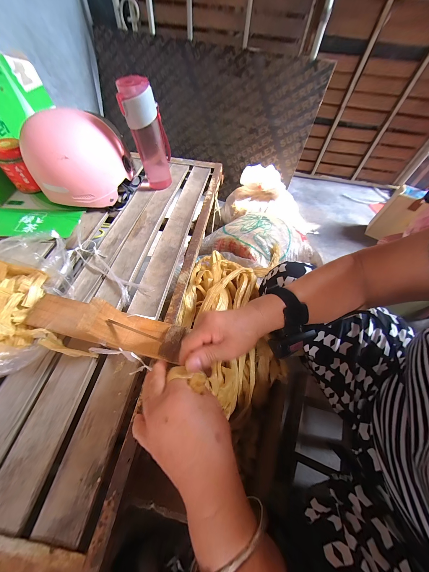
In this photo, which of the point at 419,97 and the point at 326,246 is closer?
the point at 326,246

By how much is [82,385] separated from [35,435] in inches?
3.01

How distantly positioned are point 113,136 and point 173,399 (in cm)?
60.1

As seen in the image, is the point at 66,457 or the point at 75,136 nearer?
the point at 66,457

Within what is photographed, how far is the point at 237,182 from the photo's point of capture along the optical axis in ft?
3.882

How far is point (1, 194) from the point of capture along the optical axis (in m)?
0.496

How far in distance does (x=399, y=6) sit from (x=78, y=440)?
2.458m

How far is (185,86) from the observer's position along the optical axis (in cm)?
100.6

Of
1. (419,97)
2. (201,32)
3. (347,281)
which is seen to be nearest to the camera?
(347,281)

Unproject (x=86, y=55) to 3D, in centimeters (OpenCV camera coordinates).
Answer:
(-69.0, -124.7, 105.7)

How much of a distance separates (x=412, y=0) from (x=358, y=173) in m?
0.881

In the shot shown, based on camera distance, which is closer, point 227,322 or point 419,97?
point 227,322

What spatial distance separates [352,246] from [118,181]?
4.013 feet

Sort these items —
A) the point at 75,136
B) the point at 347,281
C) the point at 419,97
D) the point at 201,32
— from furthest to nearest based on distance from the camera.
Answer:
the point at 419,97 > the point at 201,32 > the point at 75,136 > the point at 347,281

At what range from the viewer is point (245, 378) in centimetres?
41.3

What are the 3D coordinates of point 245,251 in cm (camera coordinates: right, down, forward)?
(9.2, -10.2, 58.2)

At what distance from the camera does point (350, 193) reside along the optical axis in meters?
1.542

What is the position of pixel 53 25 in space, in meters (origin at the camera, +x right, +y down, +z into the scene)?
(-0.719, -1.159, 0.871)

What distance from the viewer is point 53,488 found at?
0.821 ft

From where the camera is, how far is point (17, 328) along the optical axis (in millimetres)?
333

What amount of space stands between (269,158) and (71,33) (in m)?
1.142

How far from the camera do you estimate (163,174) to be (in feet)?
1.873

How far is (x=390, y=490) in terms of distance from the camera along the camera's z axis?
252mm
